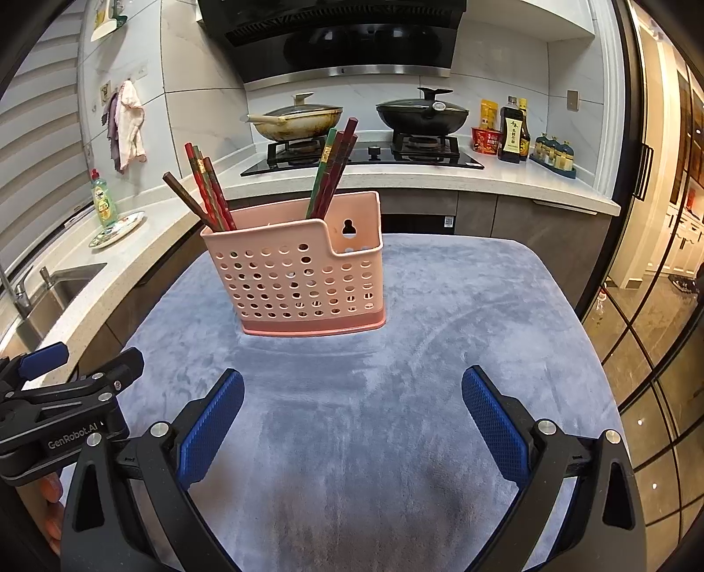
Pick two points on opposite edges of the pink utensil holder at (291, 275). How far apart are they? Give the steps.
Physical size ≈ 15.8 cm
Opposite edges: (288, 201), (303, 336)
Apparent size = √((303 - 288)² + (336 - 201)²) = 136 px
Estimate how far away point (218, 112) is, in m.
0.782
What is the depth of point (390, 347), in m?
0.297
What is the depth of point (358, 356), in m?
0.292
